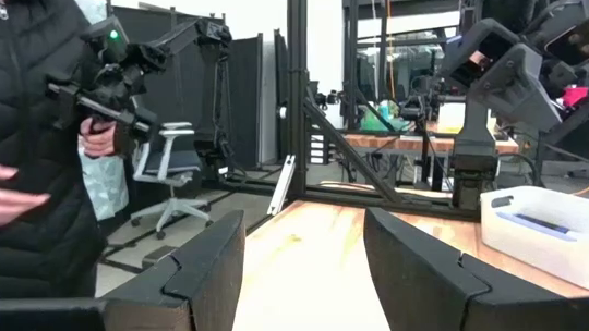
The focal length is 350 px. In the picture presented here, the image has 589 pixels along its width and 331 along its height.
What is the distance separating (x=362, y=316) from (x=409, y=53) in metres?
4.062

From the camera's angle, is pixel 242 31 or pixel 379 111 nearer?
pixel 379 111

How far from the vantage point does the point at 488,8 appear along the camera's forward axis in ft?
1.234

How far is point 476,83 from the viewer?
33.8 centimetres

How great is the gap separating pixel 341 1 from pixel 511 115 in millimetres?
3620

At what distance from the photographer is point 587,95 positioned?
0.366m

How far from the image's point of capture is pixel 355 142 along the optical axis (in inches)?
71.99

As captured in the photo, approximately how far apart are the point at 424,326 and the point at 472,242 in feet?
1.993

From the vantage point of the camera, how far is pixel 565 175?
3.965 metres

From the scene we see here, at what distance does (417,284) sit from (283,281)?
43.7 centimetres

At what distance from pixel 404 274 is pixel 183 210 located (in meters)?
3.099

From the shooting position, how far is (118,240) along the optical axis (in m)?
2.654

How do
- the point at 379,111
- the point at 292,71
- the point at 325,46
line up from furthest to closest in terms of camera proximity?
1. the point at 325,46
2. the point at 379,111
3. the point at 292,71

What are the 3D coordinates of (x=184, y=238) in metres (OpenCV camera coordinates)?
(-0.846, 0.566, 2.678)

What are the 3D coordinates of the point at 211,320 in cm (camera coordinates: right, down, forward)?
(-1.6, 3.0, 6.8)

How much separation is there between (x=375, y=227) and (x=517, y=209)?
661 millimetres

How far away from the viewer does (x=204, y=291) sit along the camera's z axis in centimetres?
6.3

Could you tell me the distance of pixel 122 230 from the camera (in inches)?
112.32

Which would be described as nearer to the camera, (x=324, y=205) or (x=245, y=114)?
(x=324, y=205)

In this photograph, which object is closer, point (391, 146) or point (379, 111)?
point (391, 146)

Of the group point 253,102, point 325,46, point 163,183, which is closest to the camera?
point 163,183

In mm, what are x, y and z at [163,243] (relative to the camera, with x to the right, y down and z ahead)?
(-991, 586, 2606)

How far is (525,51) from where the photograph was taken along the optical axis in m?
0.311
